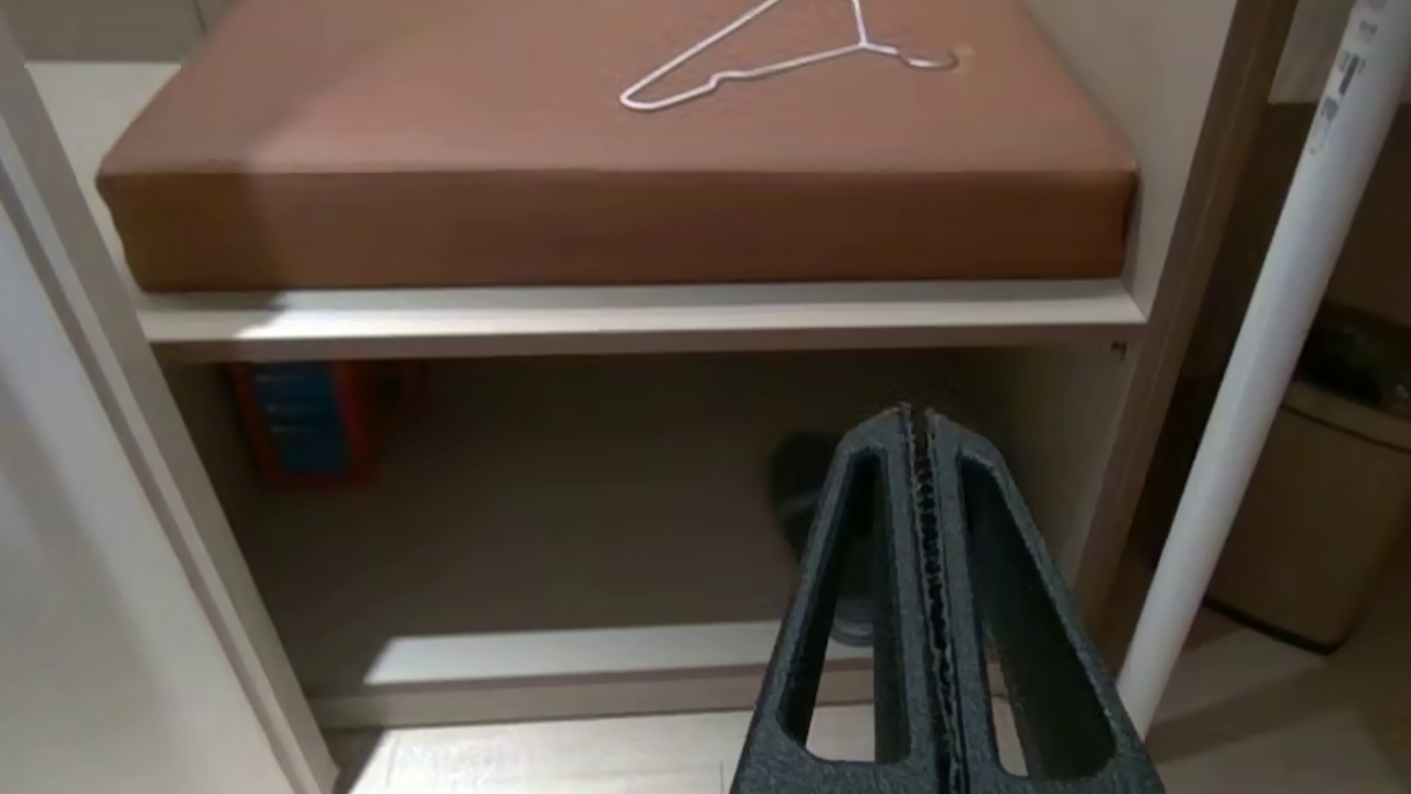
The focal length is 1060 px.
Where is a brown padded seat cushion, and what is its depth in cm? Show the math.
Position in the image: (390, 142)
Endpoints: (128, 130), (1103, 116)
Size in pixels = √((1103 − 128)² + (130 − 116)²) = 975 px
Actual size ≈ 67.2 cm
Distance from the camera = focal length × actual size / size in pixels = 1060 × 67.2 / 975 = 73.1 cm
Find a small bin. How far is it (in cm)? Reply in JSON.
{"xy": [1382, 390], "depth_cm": 90.9}
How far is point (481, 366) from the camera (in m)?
1.243
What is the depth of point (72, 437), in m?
0.606
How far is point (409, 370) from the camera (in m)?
1.188
